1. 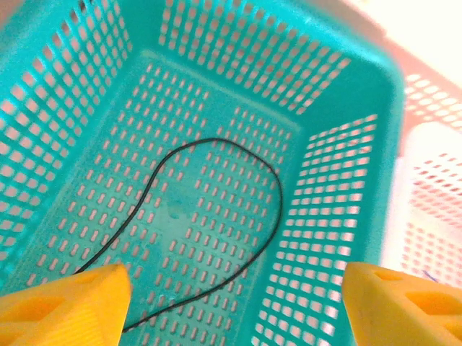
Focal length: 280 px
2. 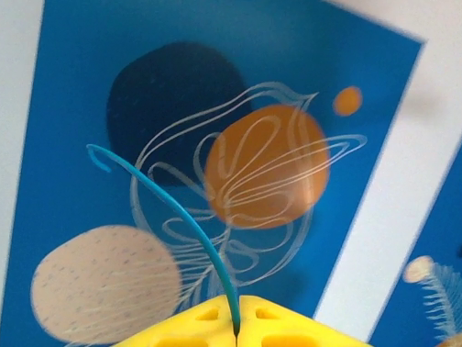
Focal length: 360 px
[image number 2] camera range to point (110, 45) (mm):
349
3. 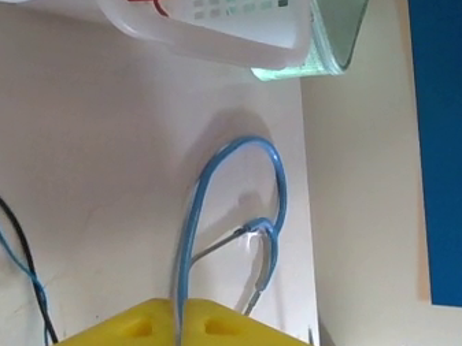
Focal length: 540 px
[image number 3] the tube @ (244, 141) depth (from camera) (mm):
539
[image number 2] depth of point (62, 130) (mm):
361
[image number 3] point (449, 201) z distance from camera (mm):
714
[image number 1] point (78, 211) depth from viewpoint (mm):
234
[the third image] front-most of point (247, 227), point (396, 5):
point (247, 227)
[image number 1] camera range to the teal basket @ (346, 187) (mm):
227
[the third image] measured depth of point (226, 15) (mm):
436
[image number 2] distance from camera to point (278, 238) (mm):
477
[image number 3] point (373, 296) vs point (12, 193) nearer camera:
point (12, 193)
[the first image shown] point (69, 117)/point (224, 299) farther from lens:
point (224, 299)
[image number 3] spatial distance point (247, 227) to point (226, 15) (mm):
212
